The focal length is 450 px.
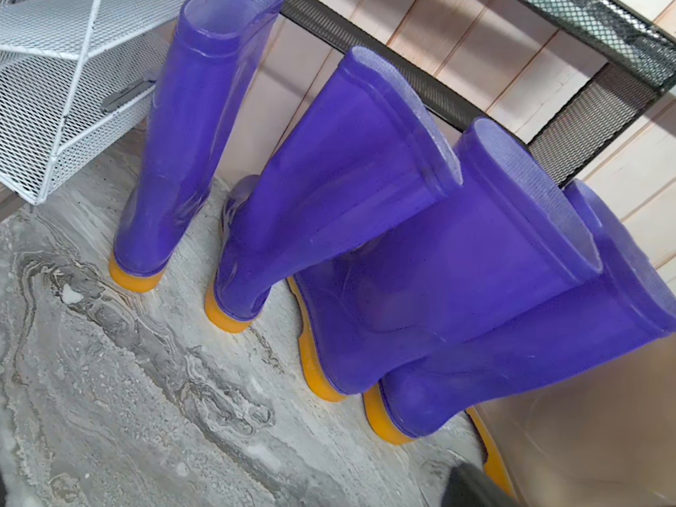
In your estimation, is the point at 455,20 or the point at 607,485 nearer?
the point at 607,485

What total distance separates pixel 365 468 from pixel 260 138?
1.307 feet

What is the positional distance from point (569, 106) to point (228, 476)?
46.6 centimetres

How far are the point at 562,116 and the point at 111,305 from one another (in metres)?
0.48

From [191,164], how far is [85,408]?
8.02 inches

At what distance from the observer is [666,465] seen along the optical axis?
0.45 meters

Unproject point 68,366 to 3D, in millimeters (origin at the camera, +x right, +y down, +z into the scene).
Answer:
(-225, 91, 341)

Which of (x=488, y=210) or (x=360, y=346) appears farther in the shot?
(x=360, y=346)

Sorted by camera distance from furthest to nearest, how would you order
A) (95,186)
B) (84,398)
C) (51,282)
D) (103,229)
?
(95,186)
(103,229)
(51,282)
(84,398)

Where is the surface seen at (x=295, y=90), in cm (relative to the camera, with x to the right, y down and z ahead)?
(-5.8, -19.8, 58.1)

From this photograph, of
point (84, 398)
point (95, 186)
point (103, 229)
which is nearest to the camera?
point (84, 398)

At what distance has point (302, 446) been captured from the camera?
0.44 m

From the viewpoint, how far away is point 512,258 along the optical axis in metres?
0.36

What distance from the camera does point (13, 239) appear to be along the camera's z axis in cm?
37.4

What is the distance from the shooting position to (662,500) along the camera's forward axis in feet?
1.48

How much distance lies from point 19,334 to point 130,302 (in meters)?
0.10

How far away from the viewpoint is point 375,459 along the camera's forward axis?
48.6cm

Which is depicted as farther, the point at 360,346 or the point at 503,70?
the point at 503,70

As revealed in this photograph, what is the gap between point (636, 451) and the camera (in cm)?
46.4

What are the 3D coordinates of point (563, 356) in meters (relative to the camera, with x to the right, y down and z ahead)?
(0.158, 0.070, 0.389)

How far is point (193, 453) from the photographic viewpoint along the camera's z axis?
369 mm

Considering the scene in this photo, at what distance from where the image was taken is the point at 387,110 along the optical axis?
403 mm
